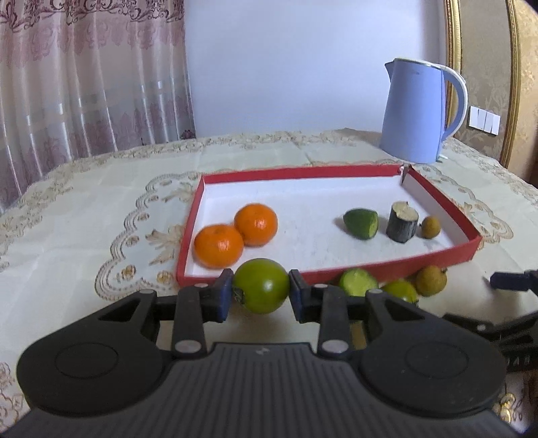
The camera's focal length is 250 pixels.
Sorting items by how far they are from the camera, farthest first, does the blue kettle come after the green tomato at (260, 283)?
no

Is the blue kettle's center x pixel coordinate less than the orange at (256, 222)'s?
no

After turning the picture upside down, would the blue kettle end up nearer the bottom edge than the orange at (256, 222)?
yes

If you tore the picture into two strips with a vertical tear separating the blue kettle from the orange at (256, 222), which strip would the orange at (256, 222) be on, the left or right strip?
left

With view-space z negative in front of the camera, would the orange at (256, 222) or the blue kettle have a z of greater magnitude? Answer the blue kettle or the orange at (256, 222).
the blue kettle

